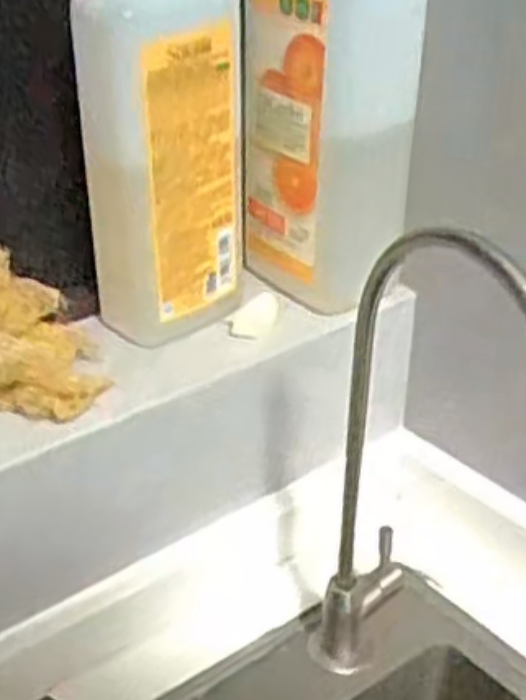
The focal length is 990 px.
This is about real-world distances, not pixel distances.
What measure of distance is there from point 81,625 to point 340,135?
1.054 ft

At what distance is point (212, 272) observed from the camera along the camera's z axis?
0.60 metres

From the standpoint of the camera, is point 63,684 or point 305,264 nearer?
point 63,684

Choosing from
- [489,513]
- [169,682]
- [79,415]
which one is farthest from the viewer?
[489,513]

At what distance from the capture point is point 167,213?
55.6cm

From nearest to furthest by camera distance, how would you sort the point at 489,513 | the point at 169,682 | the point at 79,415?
the point at 79,415 → the point at 169,682 → the point at 489,513

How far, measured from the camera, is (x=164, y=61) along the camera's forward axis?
0.52 meters

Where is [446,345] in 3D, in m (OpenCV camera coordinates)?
(0.126, -0.003, 0.687)

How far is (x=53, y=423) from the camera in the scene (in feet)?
1.75

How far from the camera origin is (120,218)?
56.9 centimetres

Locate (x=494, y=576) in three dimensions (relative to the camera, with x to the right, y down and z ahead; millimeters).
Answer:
(160, 157, 675)

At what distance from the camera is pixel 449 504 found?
0.68 metres

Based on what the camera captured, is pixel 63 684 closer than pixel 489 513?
Yes

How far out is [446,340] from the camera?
0.68 m

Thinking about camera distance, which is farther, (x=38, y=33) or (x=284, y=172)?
(x=284, y=172)

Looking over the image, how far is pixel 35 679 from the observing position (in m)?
0.55

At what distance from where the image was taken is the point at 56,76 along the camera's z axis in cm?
57.0

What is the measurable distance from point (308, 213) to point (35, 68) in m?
0.18

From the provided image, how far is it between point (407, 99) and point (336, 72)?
0.05 m

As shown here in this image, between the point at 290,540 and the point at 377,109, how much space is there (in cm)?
27.7

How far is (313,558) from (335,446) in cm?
7.8

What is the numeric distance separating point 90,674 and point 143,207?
0.27 meters

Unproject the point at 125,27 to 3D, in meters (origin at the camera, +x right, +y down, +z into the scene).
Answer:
(-0.069, -0.160, 0.509)
